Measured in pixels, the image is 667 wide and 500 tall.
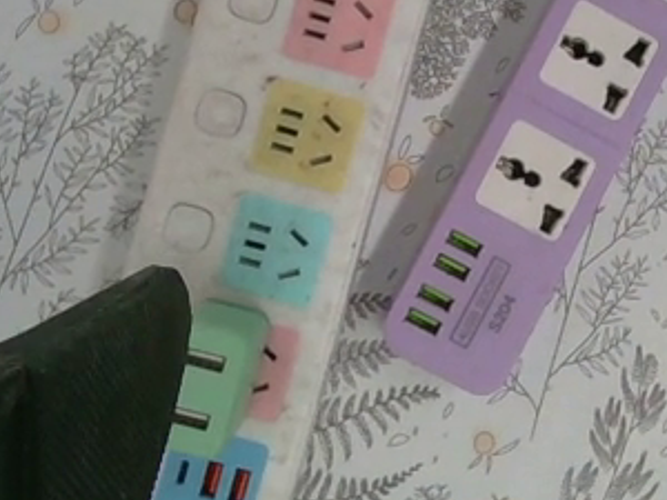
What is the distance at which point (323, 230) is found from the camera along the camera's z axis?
312 mm

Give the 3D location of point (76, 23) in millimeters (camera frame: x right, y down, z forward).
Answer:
(-98, -88, 343)

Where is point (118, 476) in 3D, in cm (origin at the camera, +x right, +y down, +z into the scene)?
(-2.9, 3.1, 12.7)

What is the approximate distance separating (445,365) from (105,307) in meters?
0.200

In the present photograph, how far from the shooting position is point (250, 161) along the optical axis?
31.2cm

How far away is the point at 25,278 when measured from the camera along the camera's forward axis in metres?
0.351

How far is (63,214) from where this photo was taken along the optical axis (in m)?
0.348

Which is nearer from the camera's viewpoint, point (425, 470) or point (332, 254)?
point (332, 254)

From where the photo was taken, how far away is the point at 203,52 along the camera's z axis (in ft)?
1.017

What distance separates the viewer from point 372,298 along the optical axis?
343 millimetres

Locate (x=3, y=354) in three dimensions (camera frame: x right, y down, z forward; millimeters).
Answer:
(-39, 12, 111)

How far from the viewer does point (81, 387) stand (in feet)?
0.377

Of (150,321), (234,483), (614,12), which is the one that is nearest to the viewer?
(150,321)

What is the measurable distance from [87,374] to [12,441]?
18 mm

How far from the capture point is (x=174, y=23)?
340 millimetres

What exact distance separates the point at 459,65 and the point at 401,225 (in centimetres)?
6.7

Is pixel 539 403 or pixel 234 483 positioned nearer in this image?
pixel 234 483

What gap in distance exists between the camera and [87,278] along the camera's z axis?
0.350 m

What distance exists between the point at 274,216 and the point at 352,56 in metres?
0.063

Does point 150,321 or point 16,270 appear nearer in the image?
point 150,321

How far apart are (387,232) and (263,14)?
0.095 m

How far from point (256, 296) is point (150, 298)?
0.177 metres

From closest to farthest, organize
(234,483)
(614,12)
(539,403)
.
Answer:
1. (614,12)
2. (234,483)
3. (539,403)
